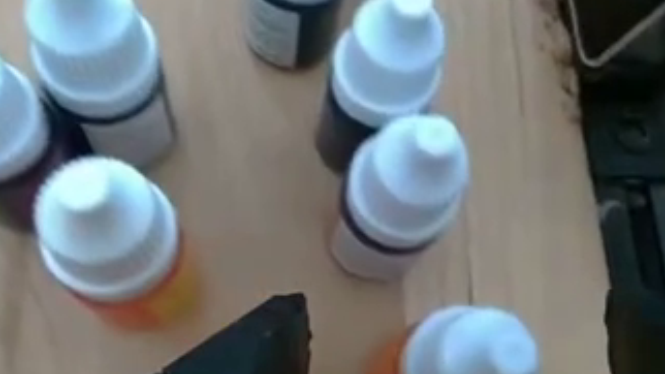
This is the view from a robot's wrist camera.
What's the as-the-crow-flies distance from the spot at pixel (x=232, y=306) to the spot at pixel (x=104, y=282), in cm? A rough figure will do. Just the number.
4
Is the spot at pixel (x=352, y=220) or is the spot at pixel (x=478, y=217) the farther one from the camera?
spot at pixel (x=478, y=217)
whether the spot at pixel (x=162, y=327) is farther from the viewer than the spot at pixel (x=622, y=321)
yep
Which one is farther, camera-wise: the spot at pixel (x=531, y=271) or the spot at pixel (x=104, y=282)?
spot at pixel (x=531, y=271)
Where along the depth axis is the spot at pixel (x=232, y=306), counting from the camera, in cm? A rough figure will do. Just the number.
12
